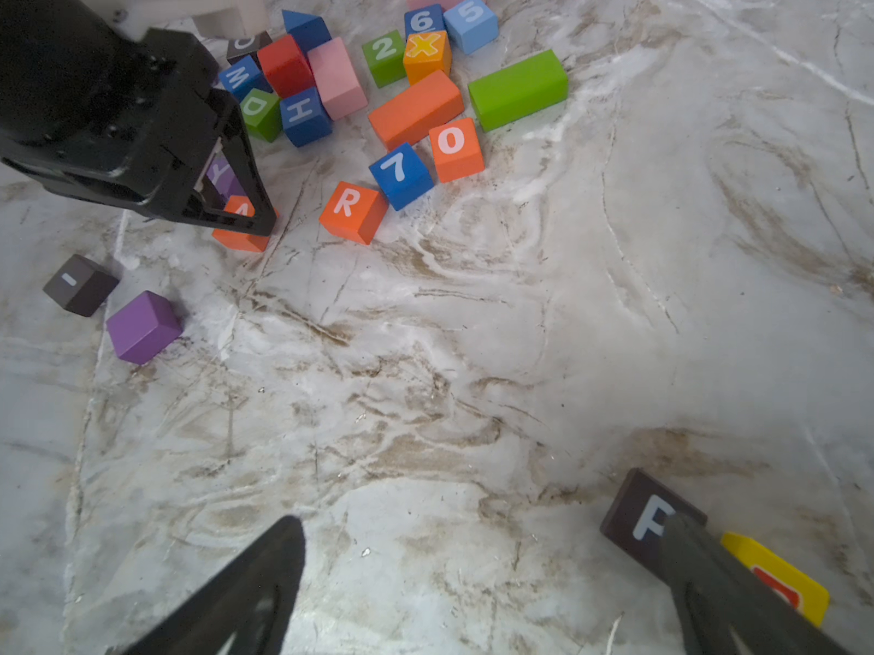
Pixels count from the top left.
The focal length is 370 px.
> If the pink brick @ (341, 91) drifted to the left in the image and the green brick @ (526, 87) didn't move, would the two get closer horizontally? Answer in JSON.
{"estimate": "no"}
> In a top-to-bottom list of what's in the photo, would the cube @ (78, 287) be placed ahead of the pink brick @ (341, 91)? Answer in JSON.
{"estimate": "no"}
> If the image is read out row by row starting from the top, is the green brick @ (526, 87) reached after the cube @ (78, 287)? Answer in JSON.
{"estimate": "no"}
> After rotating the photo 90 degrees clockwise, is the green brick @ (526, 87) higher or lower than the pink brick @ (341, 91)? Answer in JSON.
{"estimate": "lower"}
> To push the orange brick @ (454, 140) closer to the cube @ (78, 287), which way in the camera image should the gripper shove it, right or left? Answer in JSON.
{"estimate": "left"}
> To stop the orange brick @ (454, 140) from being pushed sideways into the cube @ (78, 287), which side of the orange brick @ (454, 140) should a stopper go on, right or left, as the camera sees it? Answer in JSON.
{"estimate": "left"}
